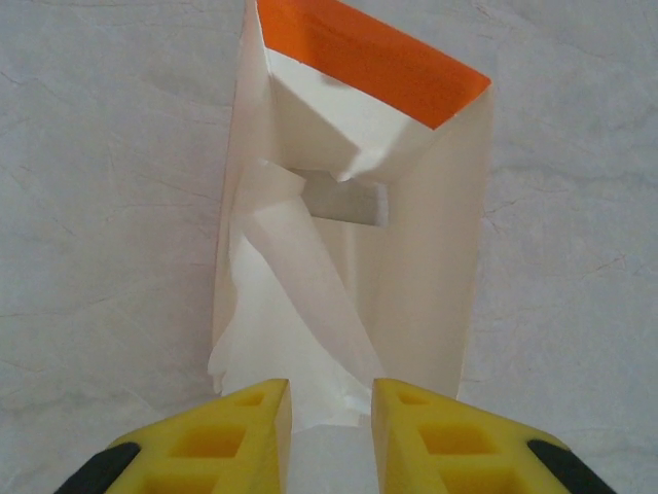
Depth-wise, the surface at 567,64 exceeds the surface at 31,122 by 2.6 in.
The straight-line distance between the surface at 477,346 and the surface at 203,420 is 7.4 in.
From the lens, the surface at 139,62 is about 7.6 in away.
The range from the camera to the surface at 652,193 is 10.1 in.
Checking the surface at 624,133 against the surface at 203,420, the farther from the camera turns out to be the surface at 624,133.
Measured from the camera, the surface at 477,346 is 8.8 in away.
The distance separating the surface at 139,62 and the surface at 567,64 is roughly 9.7 in.
